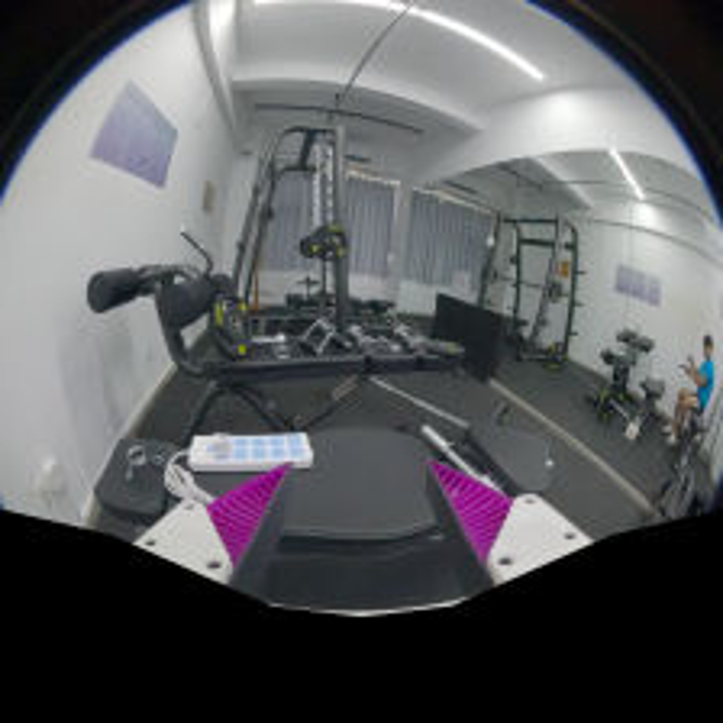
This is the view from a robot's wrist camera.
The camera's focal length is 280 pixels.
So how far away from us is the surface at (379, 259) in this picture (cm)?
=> 478.4 cm.
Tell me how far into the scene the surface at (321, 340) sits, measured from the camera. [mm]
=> 1216 mm.
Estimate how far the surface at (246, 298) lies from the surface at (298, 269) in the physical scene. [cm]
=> 117.6 cm.
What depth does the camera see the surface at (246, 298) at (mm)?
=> 3629 mm.
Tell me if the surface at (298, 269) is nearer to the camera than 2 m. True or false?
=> False.
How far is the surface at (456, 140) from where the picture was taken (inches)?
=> 98.4 in.
